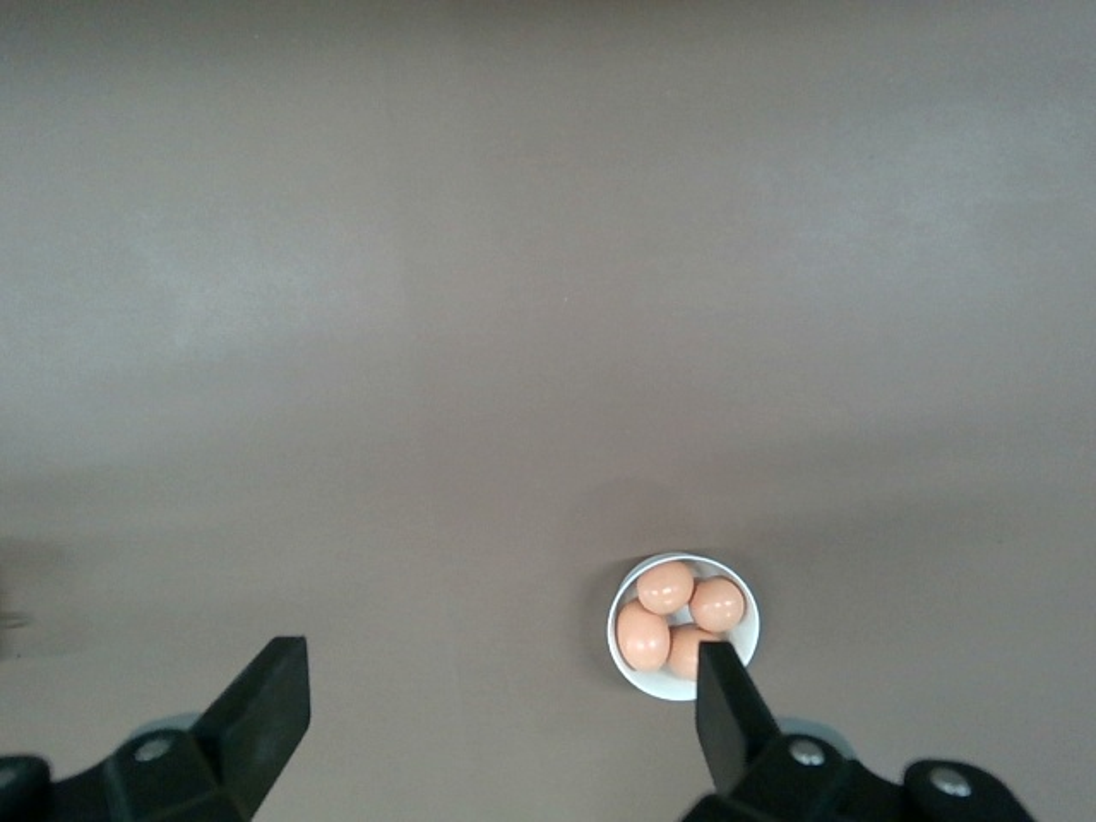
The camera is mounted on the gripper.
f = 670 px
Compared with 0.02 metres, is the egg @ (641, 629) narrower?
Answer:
No.
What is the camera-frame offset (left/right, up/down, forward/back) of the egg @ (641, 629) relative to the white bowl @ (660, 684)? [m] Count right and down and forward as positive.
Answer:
-0.016, -0.045, -0.005
